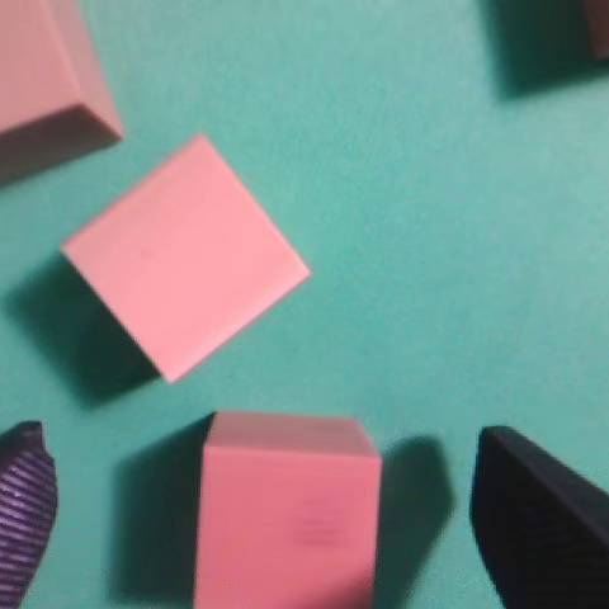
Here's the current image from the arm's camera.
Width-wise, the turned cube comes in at 1.2 inches.
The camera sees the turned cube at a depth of 4.1 inches.
